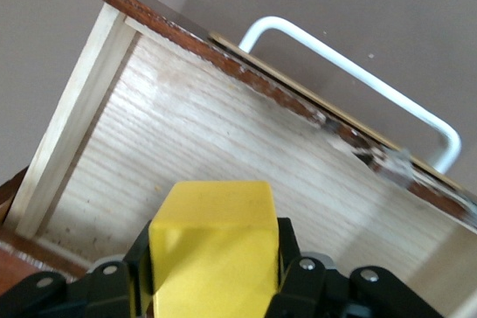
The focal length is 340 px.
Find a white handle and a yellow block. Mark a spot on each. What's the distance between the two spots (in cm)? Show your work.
White handle: pixel (443, 160), depth ~ 23.5 cm
Yellow block: pixel (214, 231), depth ~ 12.6 cm
Difference in the image plane ~ 15.2 cm
Depth difference = 23.5 - 12.6 = 10.9 cm
Distance = sqrt(difference in the image plane**2 + depth difference**2) = sqrt(15.2**2 + 10.9**2) = 18.7 cm
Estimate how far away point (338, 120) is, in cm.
20.3
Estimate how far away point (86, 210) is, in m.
0.288
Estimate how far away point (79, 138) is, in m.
0.259
